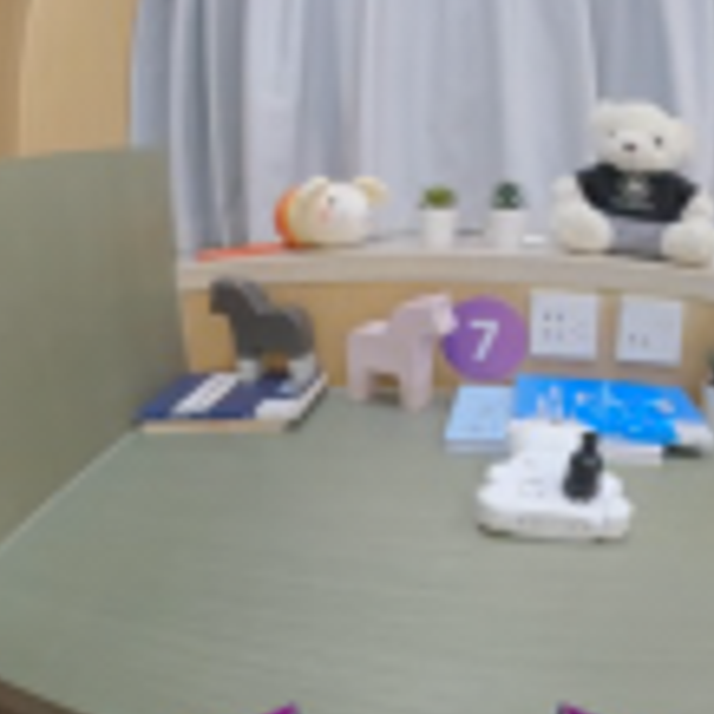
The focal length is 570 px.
Does the surface at (29, 409) lie farther from the camera than the surface at (363, 599)? Yes
Does the surface at (507, 553) lie farther from the camera than the surface at (94, 75)? No
Does the surface at (212, 546) lie farther from the camera than the surface at (579, 677)? Yes
